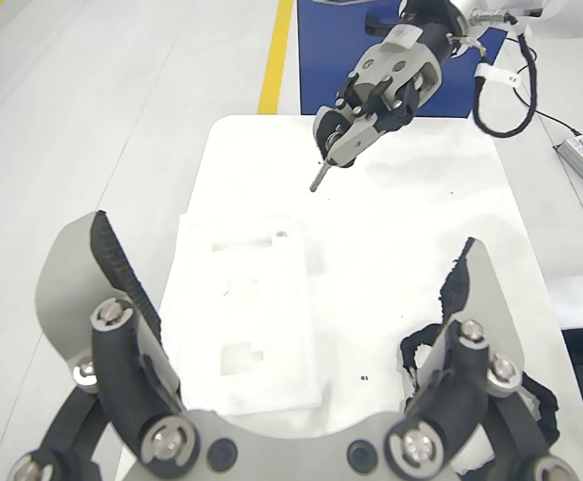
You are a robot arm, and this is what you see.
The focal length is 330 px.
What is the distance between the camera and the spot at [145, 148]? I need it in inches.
About 59.8 inches.
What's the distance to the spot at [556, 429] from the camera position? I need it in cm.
About 38.0 centimeters.
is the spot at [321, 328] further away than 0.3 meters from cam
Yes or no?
Yes.
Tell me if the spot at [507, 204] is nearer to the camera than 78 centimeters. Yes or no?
Yes.
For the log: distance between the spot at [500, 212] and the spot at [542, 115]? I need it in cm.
About 141.1 centimeters.
